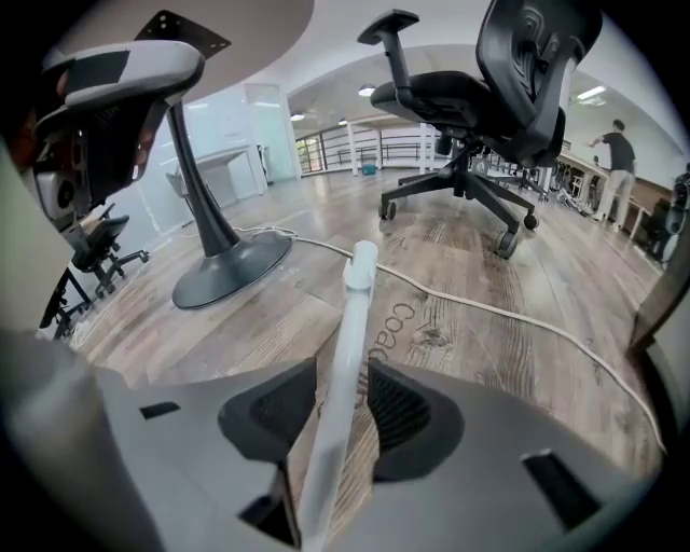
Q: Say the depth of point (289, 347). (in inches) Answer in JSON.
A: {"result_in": 8.7}
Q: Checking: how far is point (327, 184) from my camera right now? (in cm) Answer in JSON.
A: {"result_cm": 157.4}
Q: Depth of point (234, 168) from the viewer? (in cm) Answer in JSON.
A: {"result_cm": 224.8}
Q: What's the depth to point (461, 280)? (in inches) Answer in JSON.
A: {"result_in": 10.7}
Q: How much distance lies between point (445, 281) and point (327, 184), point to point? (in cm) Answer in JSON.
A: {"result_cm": 168.5}
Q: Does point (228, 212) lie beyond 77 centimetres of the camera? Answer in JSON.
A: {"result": true}
